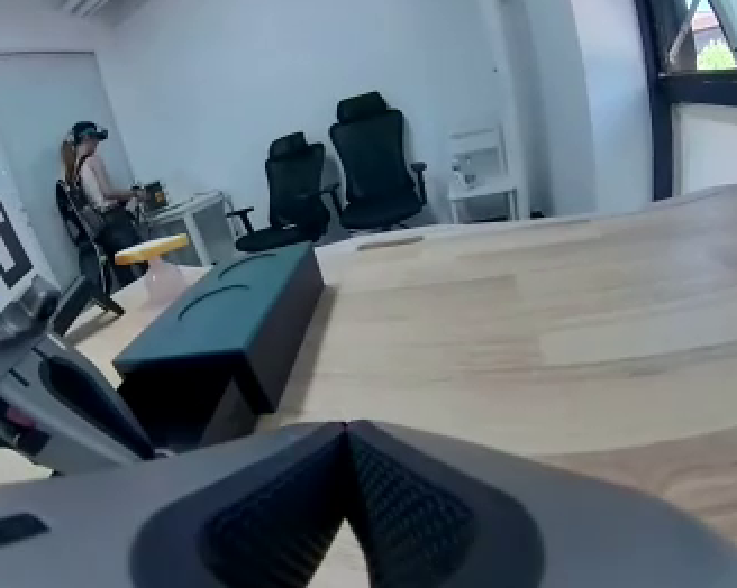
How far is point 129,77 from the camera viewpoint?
2.32 meters

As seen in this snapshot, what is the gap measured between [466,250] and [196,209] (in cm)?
246.1

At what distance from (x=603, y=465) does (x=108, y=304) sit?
0.76 metres

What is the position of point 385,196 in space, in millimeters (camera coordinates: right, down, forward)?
(121, -677, 2288)

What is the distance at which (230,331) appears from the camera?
0.896 feet

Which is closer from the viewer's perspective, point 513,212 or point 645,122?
point 645,122

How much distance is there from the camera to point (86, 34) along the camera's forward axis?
1956mm

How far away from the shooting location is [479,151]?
2.14m

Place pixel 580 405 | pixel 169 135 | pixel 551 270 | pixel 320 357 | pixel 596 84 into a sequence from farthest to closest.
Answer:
pixel 169 135 > pixel 596 84 > pixel 551 270 > pixel 320 357 > pixel 580 405

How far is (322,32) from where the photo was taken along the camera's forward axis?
6.508ft

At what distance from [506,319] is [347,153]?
7.233ft

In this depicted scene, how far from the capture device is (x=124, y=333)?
0.51 meters

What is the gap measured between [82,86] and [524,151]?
3.56 meters

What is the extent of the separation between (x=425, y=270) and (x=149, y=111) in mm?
3275

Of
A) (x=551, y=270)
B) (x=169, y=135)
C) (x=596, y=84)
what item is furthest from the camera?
(x=169, y=135)

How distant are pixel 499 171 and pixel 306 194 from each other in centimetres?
135.7

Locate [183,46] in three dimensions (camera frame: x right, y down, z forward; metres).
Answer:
(-1.531, -2.033, 2.140)

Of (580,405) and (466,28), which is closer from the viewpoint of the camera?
(580,405)

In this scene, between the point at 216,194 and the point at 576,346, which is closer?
the point at 576,346

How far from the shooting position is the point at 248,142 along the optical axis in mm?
2459

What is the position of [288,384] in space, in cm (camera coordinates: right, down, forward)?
(-7.2, 8.5, 30.5)

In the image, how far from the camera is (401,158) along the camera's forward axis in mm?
2215

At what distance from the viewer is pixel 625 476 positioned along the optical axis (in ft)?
0.51
